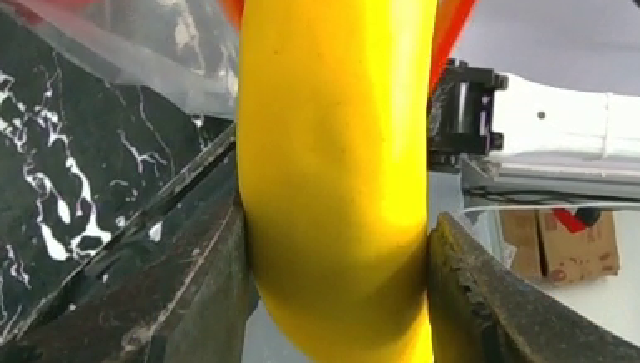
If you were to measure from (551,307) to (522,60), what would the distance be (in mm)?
808

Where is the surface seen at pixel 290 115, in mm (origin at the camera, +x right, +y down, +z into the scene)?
(-5, -11, 123)

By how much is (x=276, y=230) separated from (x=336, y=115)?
0.025m

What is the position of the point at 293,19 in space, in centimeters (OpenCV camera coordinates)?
(-0.4, -2.7, 12.0)

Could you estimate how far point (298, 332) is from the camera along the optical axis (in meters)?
0.141

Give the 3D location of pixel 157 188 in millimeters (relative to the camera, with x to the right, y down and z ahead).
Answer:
(-102, 4, 461)

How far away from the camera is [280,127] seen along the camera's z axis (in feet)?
0.409

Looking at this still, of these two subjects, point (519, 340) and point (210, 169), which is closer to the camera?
point (519, 340)

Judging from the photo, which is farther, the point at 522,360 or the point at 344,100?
the point at 344,100

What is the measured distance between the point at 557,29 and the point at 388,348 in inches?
29.11

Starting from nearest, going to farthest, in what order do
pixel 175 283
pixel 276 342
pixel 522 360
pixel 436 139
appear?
1. pixel 522 360
2. pixel 175 283
3. pixel 436 139
4. pixel 276 342

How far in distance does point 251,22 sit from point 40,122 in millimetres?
292

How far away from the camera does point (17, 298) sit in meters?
0.384

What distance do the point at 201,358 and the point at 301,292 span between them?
0.124ft

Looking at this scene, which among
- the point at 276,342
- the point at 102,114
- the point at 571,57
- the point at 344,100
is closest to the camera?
the point at 344,100

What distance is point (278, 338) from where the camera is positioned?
591mm

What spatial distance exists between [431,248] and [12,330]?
321 millimetres

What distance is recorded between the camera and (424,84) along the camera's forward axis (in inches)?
4.96

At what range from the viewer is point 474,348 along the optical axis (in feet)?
0.272

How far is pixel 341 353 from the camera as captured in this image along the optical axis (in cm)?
13.9

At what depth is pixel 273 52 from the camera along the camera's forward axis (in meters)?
0.123

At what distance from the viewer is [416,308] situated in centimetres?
13.8
